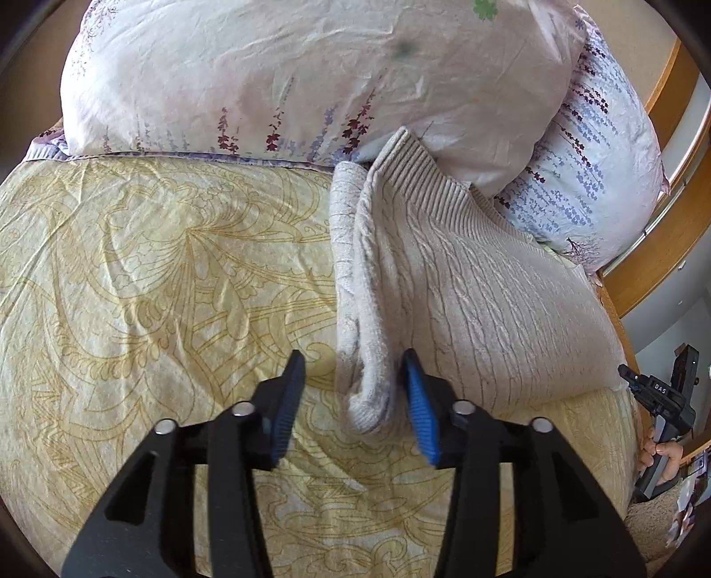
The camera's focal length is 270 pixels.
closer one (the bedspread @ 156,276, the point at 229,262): The bedspread @ 156,276
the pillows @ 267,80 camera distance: 5.3 inches
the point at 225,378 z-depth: 4.4 inches
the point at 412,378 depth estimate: 3.9 inches
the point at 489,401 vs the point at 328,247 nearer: The point at 489,401
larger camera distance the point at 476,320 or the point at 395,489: The point at 476,320
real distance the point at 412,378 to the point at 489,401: 3.1 inches
